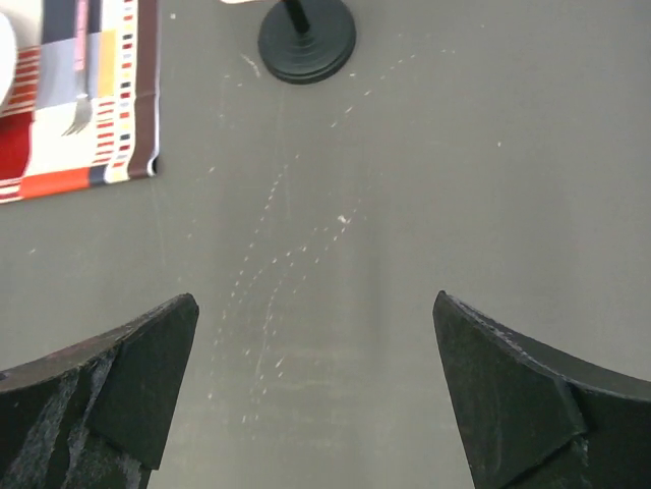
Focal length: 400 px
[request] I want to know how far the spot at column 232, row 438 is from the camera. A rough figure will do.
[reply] Approx. 38cm.
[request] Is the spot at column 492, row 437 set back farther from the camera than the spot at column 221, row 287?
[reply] No.
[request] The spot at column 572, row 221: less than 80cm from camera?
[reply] Yes.
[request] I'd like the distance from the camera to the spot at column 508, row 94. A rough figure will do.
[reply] Approx. 40cm.
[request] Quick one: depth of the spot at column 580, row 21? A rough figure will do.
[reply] Approx. 41cm.
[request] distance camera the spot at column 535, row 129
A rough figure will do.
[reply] Approx. 39cm.
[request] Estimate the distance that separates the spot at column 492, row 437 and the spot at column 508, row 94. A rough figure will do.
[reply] Approx. 39cm.
